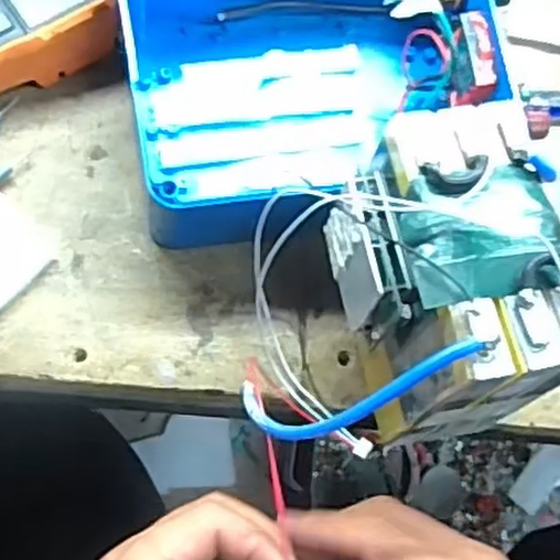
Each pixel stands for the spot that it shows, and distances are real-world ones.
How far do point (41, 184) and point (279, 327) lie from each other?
0.162 meters

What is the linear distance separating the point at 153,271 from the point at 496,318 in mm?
201

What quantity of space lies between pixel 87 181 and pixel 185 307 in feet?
0.323

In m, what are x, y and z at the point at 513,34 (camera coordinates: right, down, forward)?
(0.149, -0.158, 0.529)

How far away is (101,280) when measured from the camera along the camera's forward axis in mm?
423

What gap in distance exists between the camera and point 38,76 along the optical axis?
0.446m

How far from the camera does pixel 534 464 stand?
1.113 metres

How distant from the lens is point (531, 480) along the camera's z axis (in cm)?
110.6

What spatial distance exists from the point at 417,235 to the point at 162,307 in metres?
0.163

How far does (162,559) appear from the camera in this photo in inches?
12.19

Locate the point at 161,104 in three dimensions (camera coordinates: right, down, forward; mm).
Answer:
(-72, -103, 454)

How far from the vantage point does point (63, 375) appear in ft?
1.310

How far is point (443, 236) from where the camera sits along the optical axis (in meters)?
0.311

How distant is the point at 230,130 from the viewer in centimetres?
46.6

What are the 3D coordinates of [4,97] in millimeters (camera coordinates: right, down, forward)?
(-167, -109, 454)

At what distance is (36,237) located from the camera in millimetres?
424
